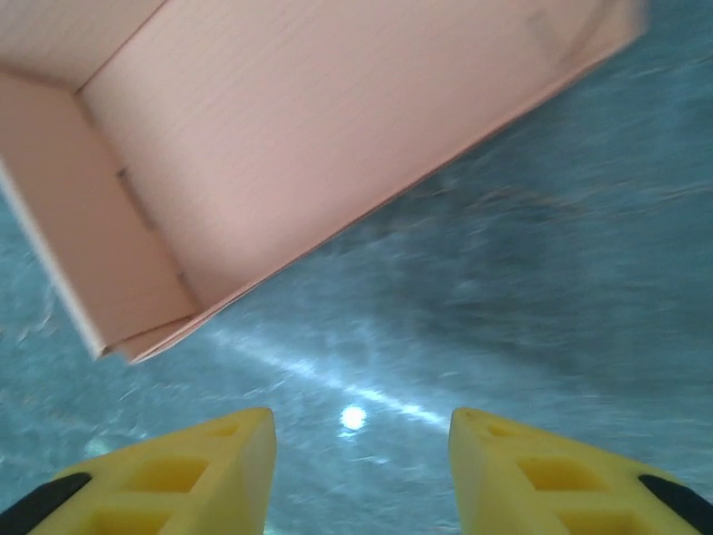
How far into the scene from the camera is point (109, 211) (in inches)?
5.95

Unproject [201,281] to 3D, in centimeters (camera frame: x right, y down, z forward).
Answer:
(-5.9, 0.6, 16.0)

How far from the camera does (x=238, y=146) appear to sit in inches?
5.88

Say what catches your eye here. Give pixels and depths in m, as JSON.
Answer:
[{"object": "box", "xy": [279, 145], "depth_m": 0.145}]

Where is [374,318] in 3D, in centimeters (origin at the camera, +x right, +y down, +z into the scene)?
(0.5, 1.8, 14.3)

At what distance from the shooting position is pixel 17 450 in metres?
0.199

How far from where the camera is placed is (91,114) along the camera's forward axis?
16.3cm

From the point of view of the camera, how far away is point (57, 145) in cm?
14.6

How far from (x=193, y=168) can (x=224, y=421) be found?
0.338 ft

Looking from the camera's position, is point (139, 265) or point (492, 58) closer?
point (492, 58)

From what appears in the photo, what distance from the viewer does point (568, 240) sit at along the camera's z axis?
0.123 meters

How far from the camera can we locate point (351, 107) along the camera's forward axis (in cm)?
13.7

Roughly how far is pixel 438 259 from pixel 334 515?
100 mm

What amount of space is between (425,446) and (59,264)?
0.411 ft

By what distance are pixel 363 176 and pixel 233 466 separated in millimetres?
95

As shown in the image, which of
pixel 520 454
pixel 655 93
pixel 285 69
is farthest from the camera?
pixel 285 69

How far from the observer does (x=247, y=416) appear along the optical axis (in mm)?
84

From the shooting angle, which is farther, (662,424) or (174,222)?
(174,222)
